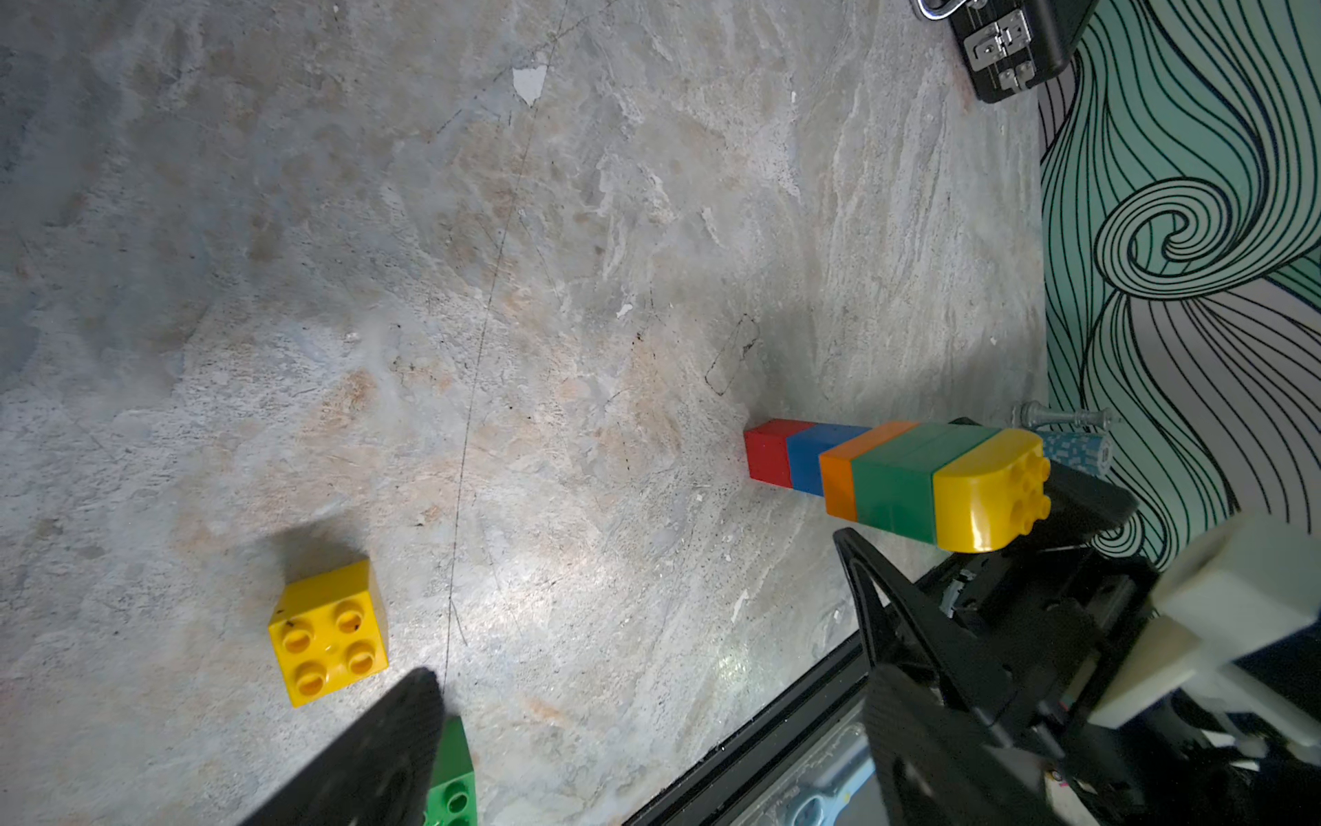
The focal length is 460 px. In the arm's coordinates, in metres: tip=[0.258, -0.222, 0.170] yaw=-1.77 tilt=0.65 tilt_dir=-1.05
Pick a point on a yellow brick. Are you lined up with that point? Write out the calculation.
Yellow brick: at (327, 621)
Spot straight below the gripper: (492, 510)
Error right in the picture ≈ -0.067 m
Error up in the picture ≈ -0.024 m
Picture right, in the arm's axes = (cos(yaw), sin(yaw)) = (cos(-1.77), sin(-1.77)) = (-0.198, -0.980)
Picture up, in the arm's axes = (-sin(yaw), cos(yaw)) = (0.980, -0.198)
Move = error right × picture right + error up × picture up = -0.067 × (-0.198, -0.980) + (-0.024) × (0.980, -0.198) = (-0.010, 0.070) m
Target = tip + move = (0.258, -0.222) + (-0.010, 0.070) = (0.248, -0.152) m
Length of the move = √((-0.010)² + 0.070²) = 0.071 m
Lined up (within 0.02 m)? 0.071 ≥ 0.02, so no
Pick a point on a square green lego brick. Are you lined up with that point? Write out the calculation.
Square green lego brick: at (451, 796)
Spot straight below the gripper: (492, 510)
Error right in the picture ≈ -0.026 m
Error up in the picture ≈ -0.103 m
Picture right, in the arm's axes = (cos(yaw), sin(yaw)) = (cos(-1.77), sin(-1.77)) = (-0.198, -0.980)
Picture up, in the arm's axes = (-sin(yaw), cos(yaw)) = (0.980, -0.198)
Move = error right × picture right + error up × picture up = -0.026 × (-0.198, -0.980) + (-0.103) × (0.980, -0.198) = (-0.096, 0.046) m
Target = tip + move = (0.258, -0.222) + (-0.096, 0.046) = (0.162, -0.176) m
Length of the move = √((-0.096)² + 0.046²) = 0.106 m
Lined up (within 0.02 m)? 0.106 ≥ 0.02, so no
